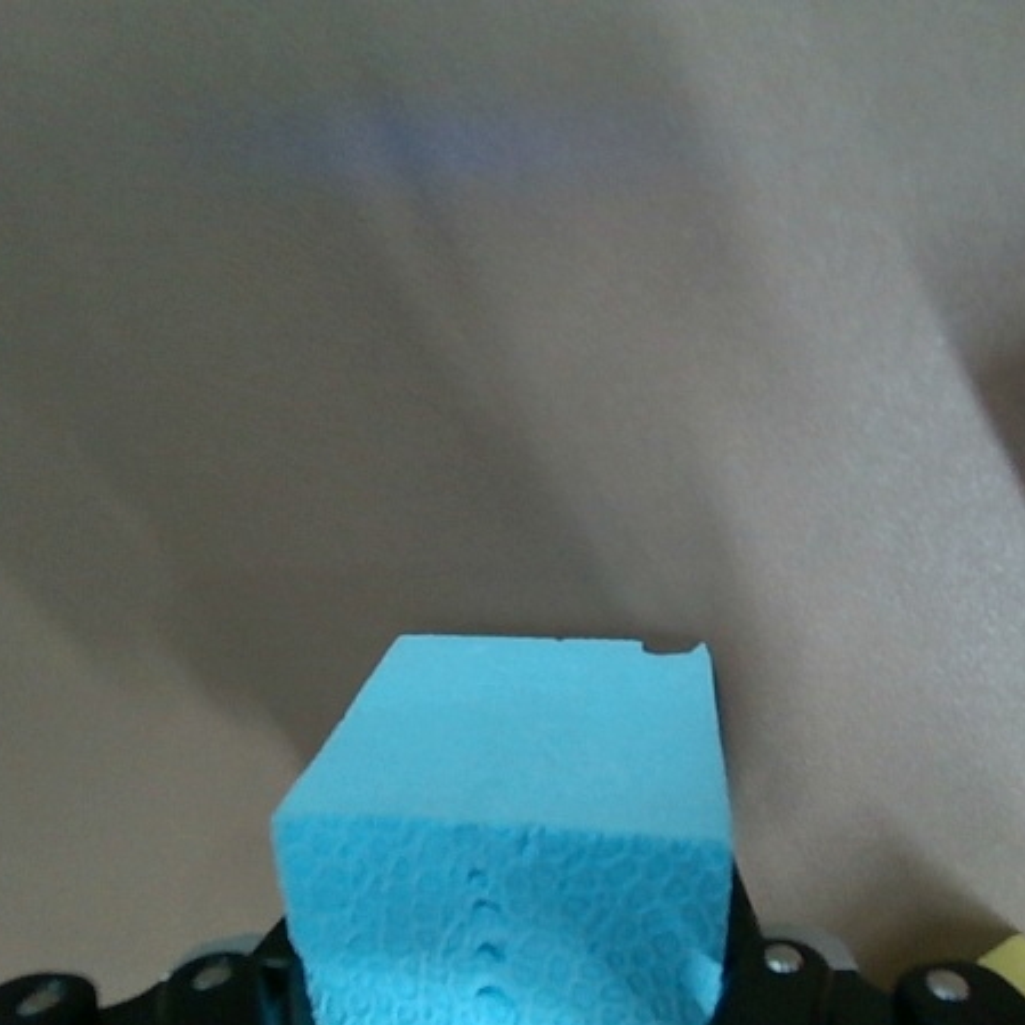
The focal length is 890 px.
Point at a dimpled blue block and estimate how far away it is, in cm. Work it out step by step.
Position in the image: (503, 834)
Endpoints: (279, 866), (731, 866)
Span in the image = 731 − 279 = 452 px
True span ≈ 5.7 cm
Depth = focal length × true span ÷ span in the image = 890 × 5.7 ÷ 452 = 11.2 cm
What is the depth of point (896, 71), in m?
0.135
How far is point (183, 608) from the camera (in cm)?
17.5
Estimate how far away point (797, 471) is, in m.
0.153
